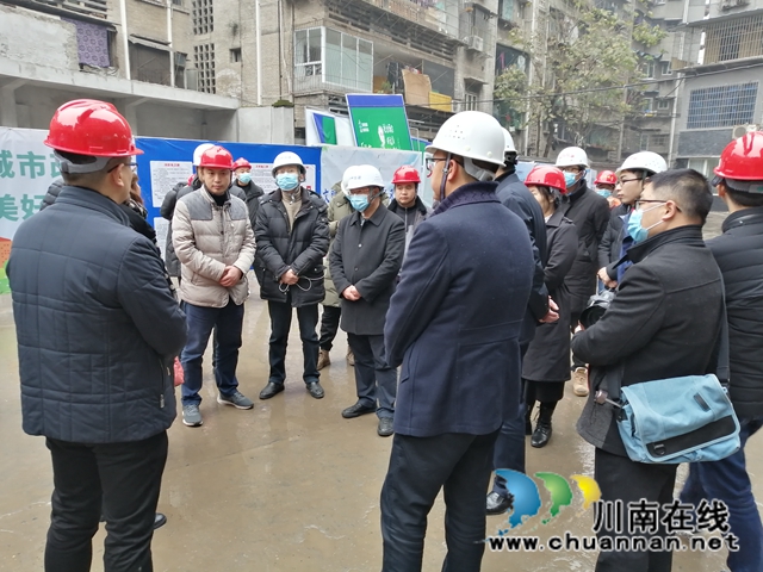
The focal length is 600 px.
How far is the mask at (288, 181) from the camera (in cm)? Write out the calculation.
Edge pixels: (275, 181), (299, 181)
True size ≈ 15.9 cm
Size in pixels = 299 − 275 = 24 px
Depth = focal length × true size / size in pixels = 600 × 15.9 / 24 = 397.5 cm
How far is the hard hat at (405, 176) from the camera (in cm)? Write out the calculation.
Edge pixels: (391, 180), (420, 179)
True size ≈ 20.6 cm
Size in pixels = √((420 − 391)² + (180 − 179)²) = 29 px
Depth = focal length × true size / size in pixels = 600 × 20.6 / 29 = 426.2 cm
